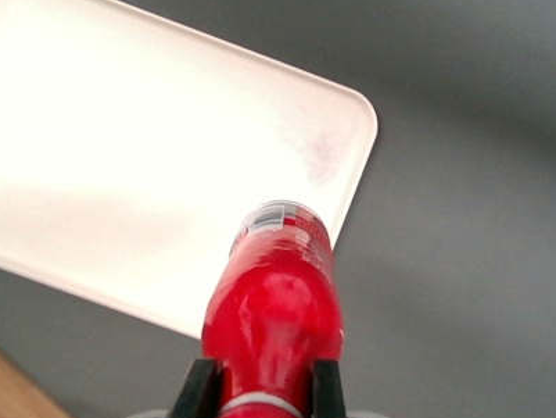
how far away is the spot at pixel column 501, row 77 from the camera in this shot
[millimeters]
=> Around 499 millimeters.
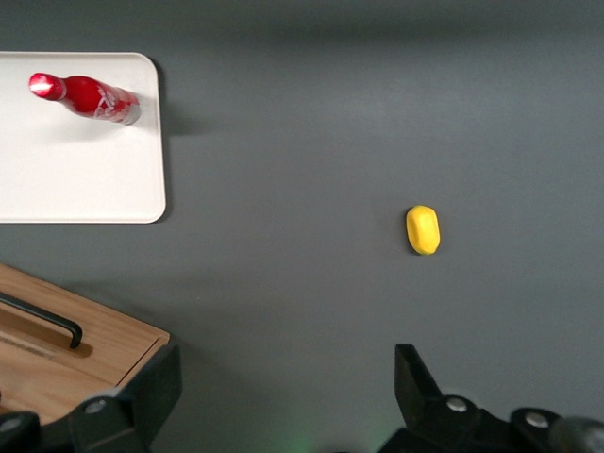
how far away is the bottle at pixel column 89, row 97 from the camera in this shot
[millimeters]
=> Around 453 millimeters.
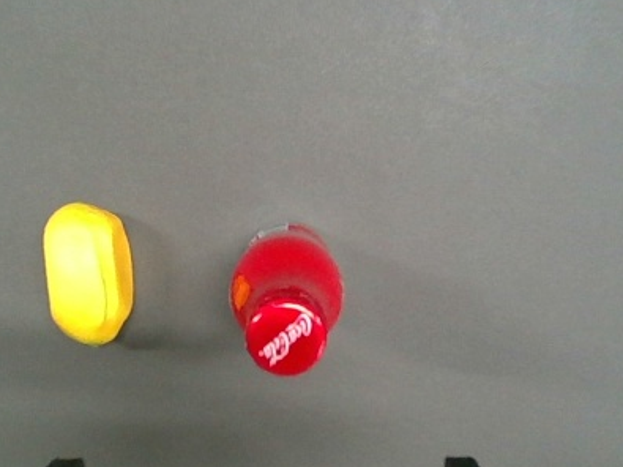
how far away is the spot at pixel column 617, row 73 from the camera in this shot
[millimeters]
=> Around 377 millimeters.
